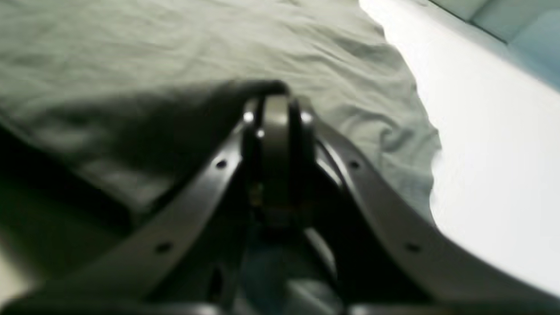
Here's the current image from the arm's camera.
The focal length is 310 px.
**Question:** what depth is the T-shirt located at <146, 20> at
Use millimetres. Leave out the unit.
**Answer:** 258

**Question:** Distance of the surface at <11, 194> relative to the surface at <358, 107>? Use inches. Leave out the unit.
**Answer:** 10.1

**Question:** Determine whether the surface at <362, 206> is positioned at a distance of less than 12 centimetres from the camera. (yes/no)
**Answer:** yes

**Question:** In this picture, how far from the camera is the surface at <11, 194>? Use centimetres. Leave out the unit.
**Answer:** 15.3

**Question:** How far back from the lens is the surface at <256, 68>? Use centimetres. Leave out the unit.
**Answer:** 27.4

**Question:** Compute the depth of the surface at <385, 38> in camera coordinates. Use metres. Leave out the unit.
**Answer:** 0.417

